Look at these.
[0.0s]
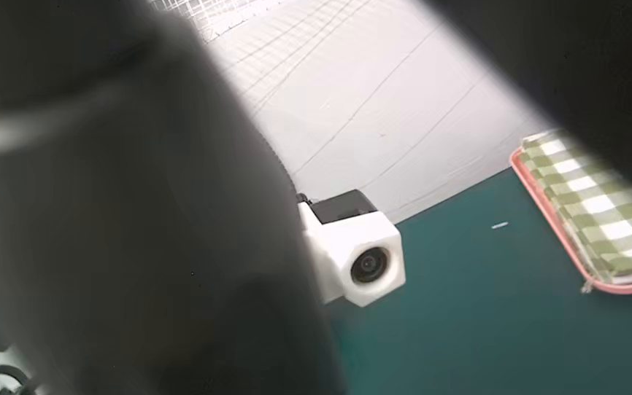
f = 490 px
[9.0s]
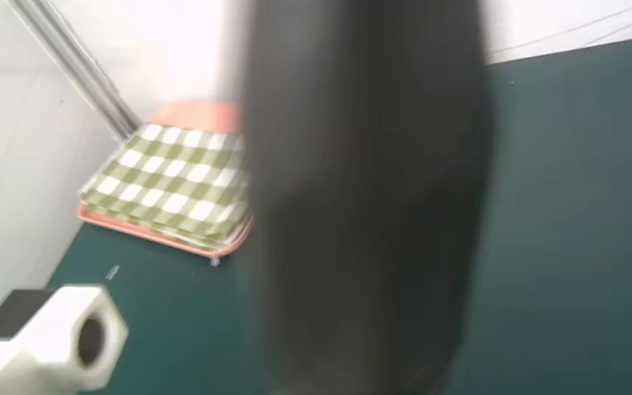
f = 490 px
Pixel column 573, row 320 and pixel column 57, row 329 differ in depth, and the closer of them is pixel column 57, row 329.
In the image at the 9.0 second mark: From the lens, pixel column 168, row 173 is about 64.2 centimetres away.
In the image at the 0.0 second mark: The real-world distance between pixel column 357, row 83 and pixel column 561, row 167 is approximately 27.4 centimetres.
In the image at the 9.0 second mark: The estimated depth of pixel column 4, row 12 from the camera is 63.1 centimetres.
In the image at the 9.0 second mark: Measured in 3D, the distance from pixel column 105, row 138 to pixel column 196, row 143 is 21.1 centimetres.
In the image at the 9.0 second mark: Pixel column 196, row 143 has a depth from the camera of 65.8 centimetres.
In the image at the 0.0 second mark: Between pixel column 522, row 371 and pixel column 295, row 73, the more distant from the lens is pixel column 295, row 73.
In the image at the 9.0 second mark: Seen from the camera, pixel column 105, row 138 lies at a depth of 77.2 centimetres.
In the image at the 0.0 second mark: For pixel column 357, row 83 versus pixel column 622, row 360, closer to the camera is pixel column 622, row 360.
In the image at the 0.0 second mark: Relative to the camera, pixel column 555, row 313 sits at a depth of 46.3 centimetres.
